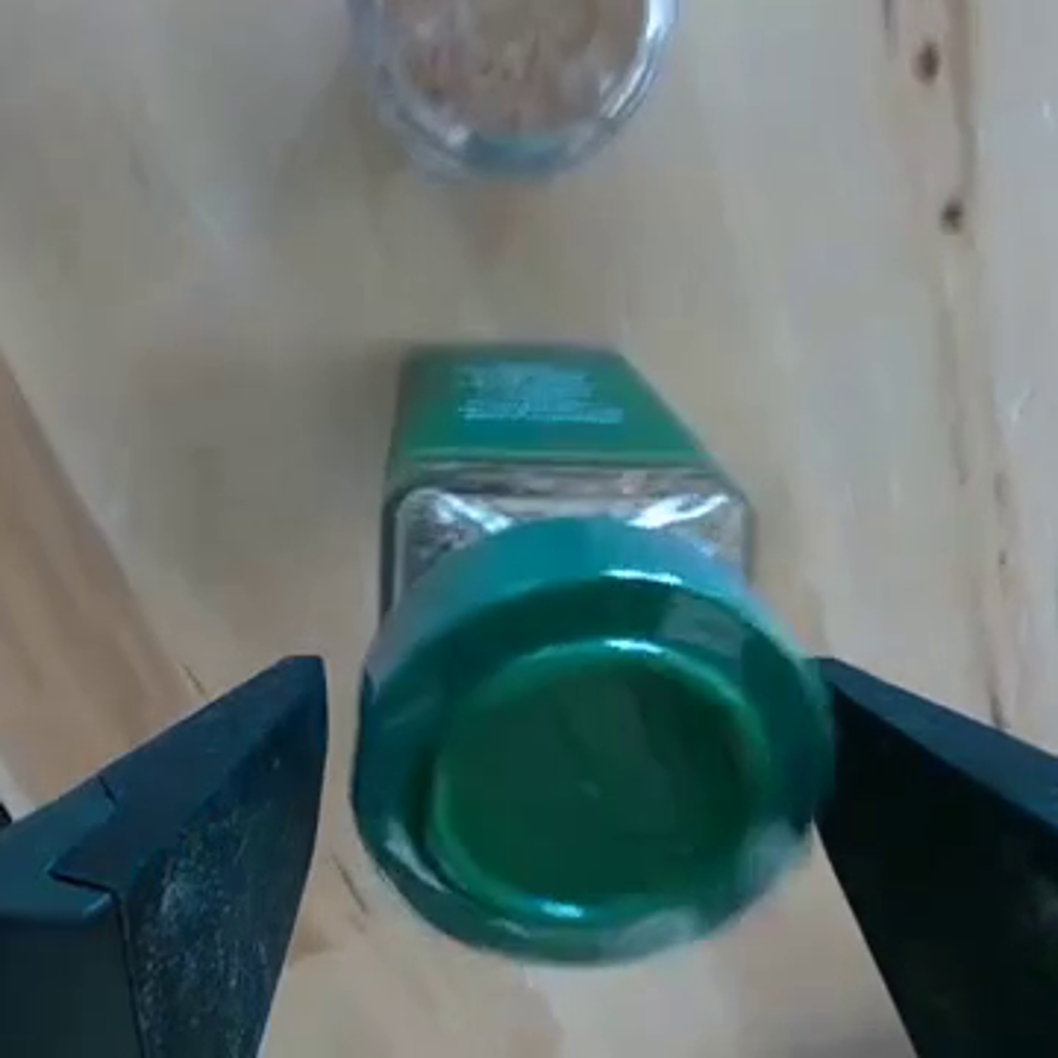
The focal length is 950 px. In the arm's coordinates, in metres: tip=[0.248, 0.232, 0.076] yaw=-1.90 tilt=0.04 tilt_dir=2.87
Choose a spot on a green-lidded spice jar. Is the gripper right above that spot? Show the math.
Green-lidded spice jar: pixel (592, 765)
Where the gripper would land: (568, 694)
Gap right in the picture ≈ 0.000 m
Gap up in the picture ≈ 0.007 m (measured parallel to the ground, though from here the point appears below the landing spot)
Picture right, in the arm's axes = (cos(yaw), sin(yaw)) = (cos(-1.90), sin(-1.90)) = (-0.323, -0.946)
Picture up, in the arm's axes = (-sin(yaw), cos(yaw)) = (0.946, -0.323)
Move = gap right × picture right + gap up × picture up = 0.000 × (-0.323, -0.946) + 0.007 × (0.946, -0.323) = (0.007, -0.002) m
New position = tip + move = (0.248, 0.232) + (0.007, -0.002) = (0.255, 0.230) m
Distance to move = √(0.007² + (-0.002)²) = 0.007 m
Lined up (within 0.02 m)? 0.007 < 0.02, so yes
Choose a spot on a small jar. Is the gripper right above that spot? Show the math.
Small jar: pixel (512, 77)
Where the gripper would land: (568, 694)
Gap right in the picture ≈ -0.006 m
Gap up in the picture ≈ 0.065 m
Picture right, in the arm's axes = (cos(yaw), sin(yaw)) = (cos(-1.90), sin(-1.90)) = (-0.323, -0.946)
Picture up, in the arm's axes = (-sin(yaw), cos(yaw)) = (0.946, -0.323)
Move = gap right × picture right + gap up × picture up = -0.006 × (-0.323, -0.946) + 0.065 × (0.946, -0.323) = (0.063, -0.015) m
New position = tip + move = (0.248, 0.232) + (0.063, -0.015) = (0.311, 0.217) m
Distance to move = √(0.063² + (-0.015)²) = 0.065 m
Lined up (within 0.02 m)? 0.065 ≥ 0.02, so no
